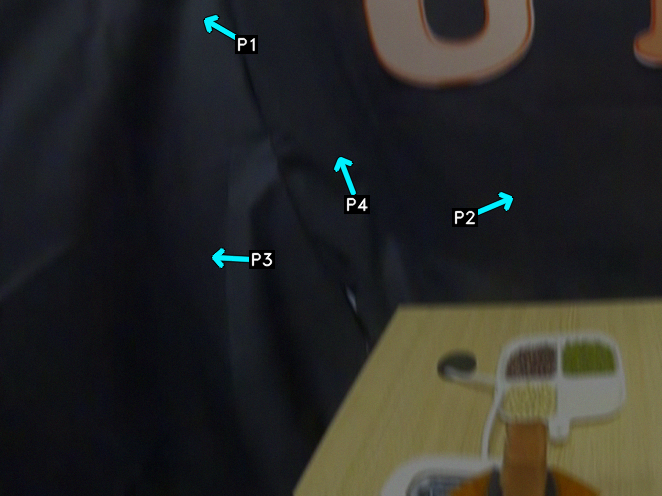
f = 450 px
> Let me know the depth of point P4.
around 0.903 meters
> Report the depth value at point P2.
around 0.738 meters
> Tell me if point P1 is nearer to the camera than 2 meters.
yes
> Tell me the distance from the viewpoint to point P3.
around 0.854 meters
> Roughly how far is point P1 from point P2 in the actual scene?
around 0.728 meters
